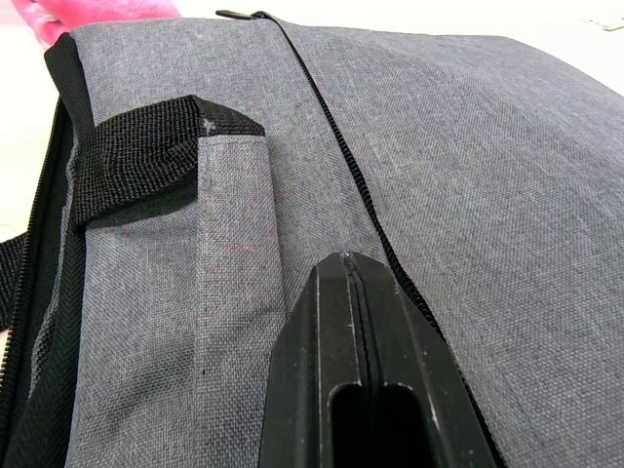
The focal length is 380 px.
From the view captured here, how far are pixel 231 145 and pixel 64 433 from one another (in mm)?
78

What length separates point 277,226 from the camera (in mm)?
104

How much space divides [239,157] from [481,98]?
8.9cm

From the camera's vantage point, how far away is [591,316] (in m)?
0.087

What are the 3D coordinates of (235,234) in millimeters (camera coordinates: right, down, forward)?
(-19, 1, 95)

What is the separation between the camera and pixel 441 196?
0.106m

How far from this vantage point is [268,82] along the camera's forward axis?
14.0cm

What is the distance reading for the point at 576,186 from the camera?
10.9cm

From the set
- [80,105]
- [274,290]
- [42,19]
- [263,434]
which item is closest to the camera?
[263,434]

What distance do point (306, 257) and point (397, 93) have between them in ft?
0.238

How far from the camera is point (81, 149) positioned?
118mm

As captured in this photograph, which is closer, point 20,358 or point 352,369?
point 352,369

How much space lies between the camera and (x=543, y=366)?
0.261 ft

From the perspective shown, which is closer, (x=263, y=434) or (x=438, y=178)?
(x=263, y=434)

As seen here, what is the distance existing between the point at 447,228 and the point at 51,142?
0.136 m

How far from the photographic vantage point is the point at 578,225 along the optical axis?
0.102 m

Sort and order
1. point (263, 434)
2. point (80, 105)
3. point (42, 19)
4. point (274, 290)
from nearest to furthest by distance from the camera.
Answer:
1. point (263, 434)
2. point (274, 290)
3. point (80, 105)
4. point (42, 19)

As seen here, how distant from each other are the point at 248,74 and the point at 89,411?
0.390ft

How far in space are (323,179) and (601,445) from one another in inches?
3.39

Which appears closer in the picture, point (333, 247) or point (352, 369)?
point (352, 369)

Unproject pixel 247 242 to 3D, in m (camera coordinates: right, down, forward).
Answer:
(-0.016, 0.003, 0.094)

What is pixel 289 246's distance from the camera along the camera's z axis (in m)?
0.101

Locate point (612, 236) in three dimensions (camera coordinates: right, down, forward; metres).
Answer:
(0.080, 0.001, 0.099)
